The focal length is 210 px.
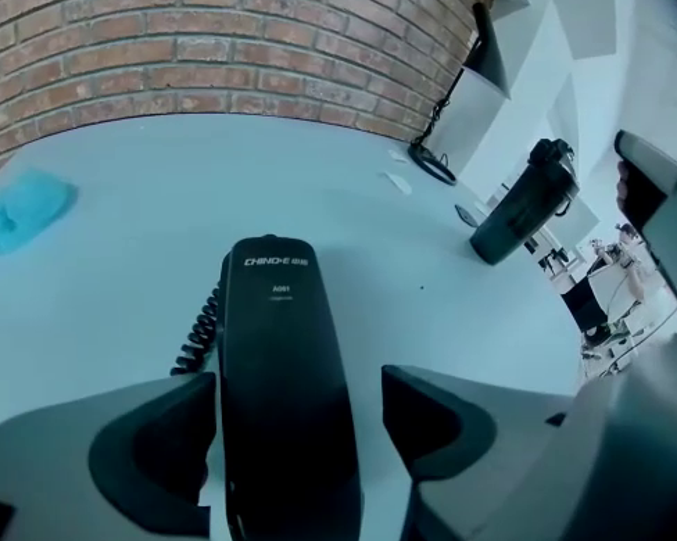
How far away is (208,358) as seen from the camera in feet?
0.358

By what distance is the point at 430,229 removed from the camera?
316mm

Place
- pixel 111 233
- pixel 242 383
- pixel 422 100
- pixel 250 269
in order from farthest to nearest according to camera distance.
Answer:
pixel 422 100 > pixel 111 233 > pixel 250 269 > pixel 242 383

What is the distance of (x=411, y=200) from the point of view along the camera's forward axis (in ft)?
1.166

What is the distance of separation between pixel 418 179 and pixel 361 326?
412 mm

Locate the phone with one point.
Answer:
[278,401]

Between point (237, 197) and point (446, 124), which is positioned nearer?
point (237, 197)

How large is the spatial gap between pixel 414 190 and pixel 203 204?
0.366 metres

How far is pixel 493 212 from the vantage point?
313 millimetres

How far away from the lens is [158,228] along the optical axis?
0.145m

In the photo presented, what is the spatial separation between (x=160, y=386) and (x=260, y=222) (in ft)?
0.553

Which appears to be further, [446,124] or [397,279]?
[446,124]

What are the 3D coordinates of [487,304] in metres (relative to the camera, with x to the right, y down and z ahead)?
(0.202, 0.045, 0.260)

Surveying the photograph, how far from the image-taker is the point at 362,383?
0.139 m

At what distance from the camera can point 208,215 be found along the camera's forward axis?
0.175m

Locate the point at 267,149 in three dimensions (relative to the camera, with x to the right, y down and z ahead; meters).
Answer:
(-0.111, -0.201, 0.300)

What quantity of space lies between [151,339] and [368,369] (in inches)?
5.96

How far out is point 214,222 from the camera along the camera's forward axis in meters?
0.173
